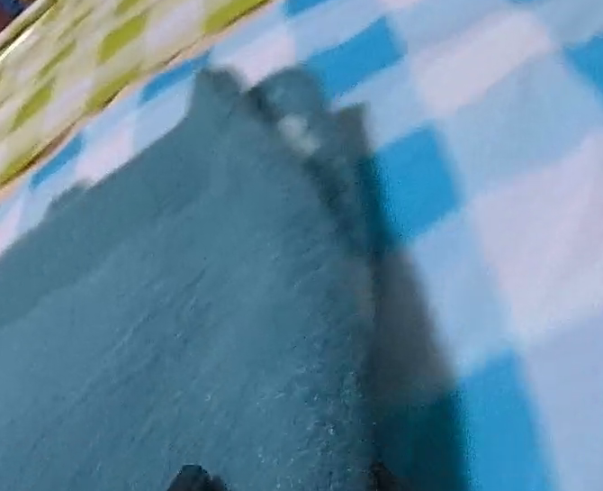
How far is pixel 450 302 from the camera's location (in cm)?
18.3

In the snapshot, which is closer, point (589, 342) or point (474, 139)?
point (589, 342)

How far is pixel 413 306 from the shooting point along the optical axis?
7.51 inches

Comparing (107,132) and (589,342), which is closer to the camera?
(589,342)

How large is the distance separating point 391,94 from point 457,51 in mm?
33

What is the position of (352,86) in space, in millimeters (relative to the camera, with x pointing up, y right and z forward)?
(72, 23, 299)

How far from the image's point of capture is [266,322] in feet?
0.480

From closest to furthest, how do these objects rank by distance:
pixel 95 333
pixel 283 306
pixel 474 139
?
pixel 283 306 → pixel 95 333 → pixel 474 139

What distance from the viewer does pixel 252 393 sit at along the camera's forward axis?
0.134 meters

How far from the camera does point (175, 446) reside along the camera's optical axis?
139 mm

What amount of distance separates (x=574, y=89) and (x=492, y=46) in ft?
0.185

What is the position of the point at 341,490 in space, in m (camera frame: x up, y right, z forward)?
(-0.040, 0.007, 0.107)

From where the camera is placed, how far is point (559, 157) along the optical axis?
19.5 centimetres

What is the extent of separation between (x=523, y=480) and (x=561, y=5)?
0.652ft

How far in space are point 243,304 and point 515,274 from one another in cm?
7.4

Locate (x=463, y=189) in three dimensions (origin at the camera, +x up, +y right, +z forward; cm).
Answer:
(1.8, 5.2, 21.1)

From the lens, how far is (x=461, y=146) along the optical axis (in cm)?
22.6

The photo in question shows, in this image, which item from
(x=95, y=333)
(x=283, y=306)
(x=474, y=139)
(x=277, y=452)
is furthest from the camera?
(x=474, y=139)

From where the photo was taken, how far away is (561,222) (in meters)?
0.178

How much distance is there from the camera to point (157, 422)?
0.148 metres

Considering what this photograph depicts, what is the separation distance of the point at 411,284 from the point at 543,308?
4.6cm

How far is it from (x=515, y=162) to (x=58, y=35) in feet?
2.294

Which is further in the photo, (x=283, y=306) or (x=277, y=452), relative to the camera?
(x=283, y=306)
